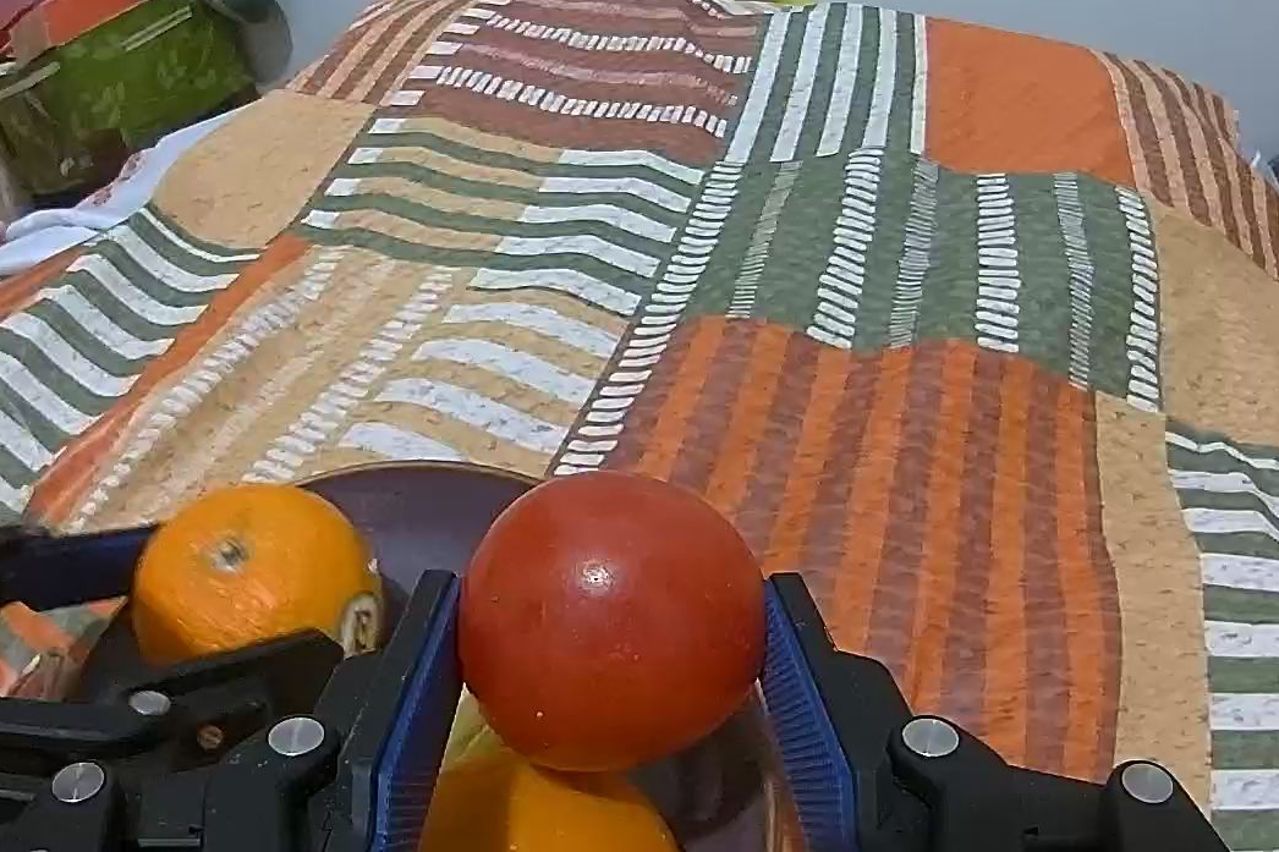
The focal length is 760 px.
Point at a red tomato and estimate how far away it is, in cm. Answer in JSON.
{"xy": [614, 621], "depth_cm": 9.5}
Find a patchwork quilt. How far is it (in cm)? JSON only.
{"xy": [934, 396], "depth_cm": 23.7}
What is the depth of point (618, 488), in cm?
10.9
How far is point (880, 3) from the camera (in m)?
1.011
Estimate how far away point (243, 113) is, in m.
0.411
